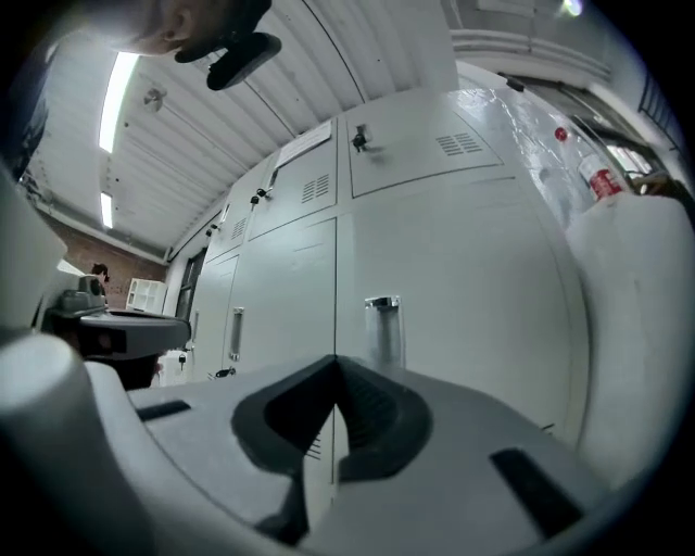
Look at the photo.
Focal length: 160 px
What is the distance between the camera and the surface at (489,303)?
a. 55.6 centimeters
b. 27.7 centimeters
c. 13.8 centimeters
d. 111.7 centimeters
c. 13.8 centimeters
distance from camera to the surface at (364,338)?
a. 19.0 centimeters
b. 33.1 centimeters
a. 19.0 centimeters
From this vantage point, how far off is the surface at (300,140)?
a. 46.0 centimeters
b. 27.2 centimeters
a. 46.0 centimeters
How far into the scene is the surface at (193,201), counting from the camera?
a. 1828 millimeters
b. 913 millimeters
a. 1828 millimeters
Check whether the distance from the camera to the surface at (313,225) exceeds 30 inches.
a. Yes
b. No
b. No
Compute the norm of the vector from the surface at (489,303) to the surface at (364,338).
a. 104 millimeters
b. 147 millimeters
b. 147 millimeters
